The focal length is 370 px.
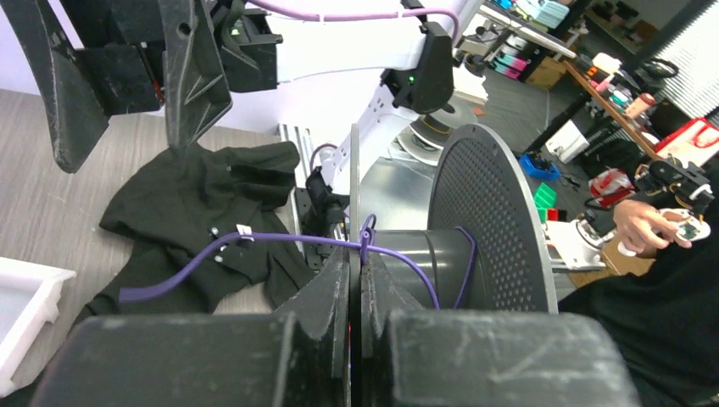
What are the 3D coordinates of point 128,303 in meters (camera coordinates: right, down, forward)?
(-0.322, 0.136, 0.506)

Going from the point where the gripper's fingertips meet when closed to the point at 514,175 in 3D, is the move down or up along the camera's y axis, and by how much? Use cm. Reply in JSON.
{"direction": "up", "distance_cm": 3.0}

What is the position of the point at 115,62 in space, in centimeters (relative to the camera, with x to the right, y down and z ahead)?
(-17.4, -10.2, 25.9)

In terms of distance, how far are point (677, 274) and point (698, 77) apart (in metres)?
2.90

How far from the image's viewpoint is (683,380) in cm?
89.5

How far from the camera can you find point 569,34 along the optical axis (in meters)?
3.79

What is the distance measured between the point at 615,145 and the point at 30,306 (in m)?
4.40

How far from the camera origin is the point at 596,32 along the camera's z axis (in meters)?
4.15

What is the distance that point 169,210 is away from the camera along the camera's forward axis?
0.59m

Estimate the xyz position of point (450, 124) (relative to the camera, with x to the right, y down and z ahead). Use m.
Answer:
(0.241, -0.215, 0.967)

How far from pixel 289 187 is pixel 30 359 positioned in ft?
1.49

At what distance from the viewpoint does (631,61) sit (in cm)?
311.0

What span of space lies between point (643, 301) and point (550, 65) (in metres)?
4.06

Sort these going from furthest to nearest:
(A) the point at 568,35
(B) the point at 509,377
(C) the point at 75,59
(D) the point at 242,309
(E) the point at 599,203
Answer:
(A) the point at 568,35 → (E) the point at 599,203 → (D) the point at 242,309 → (C) the point at 75,59 → (B) the point at 509,377

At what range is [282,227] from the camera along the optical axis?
0.72 meters

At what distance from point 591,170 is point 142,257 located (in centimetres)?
431.1

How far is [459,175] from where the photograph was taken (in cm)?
19.1

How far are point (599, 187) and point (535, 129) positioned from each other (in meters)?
0.86

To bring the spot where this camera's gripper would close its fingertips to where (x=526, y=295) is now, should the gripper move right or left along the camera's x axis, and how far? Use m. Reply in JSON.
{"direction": "right", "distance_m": 0.061}

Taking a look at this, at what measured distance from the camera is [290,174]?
0.74 meters

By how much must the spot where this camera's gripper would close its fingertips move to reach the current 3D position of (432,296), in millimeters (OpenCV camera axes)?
(36, 24, 19)

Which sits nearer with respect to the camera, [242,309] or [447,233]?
[447,233]

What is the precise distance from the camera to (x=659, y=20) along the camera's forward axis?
3.88 metres

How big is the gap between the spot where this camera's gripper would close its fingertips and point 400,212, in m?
0.73

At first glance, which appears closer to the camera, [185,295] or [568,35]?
[185,295]

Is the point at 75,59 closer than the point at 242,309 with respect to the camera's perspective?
Yes

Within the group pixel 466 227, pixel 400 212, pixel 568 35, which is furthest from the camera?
pixel 568 35
